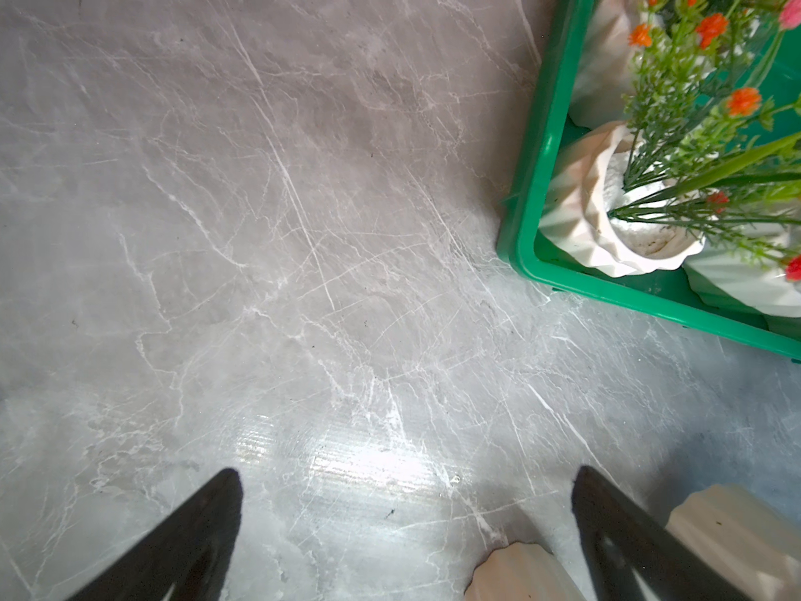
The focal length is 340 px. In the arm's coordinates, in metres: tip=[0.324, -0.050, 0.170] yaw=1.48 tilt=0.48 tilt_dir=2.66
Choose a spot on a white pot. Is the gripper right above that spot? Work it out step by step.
White pot: pixel (627, 249)
Spot straight below the gripper: (369, 362)
Gap right in the image ~ 0.136 m
Gap up in the image ~ 0.071 m
Image right, in the arm's axes = (cos(yaw), sin(yaw)) = (cos(1.48), sin(1.48)) = (0.091, 0.996)
Image up, in the arm's axes = (-sin(yaw), cos(yaw)) = (-0.996, 0.091)
Move = gap right * image right + gap up * image up = 0.136 * (0.091, 0.996) + 0.071 * (-0.996, 0.091) = (-0.058, 0.142) m
New position = tip + move = (0.324, -0.050) + (-0.058, 0.142) = (0.266, 0.092) m
Distance to move = sqrt((-0.058)**2 + 0.142**2) = 0.153 m
Lined up (within 0.02 m)? 0.153 >= 0.02, so no
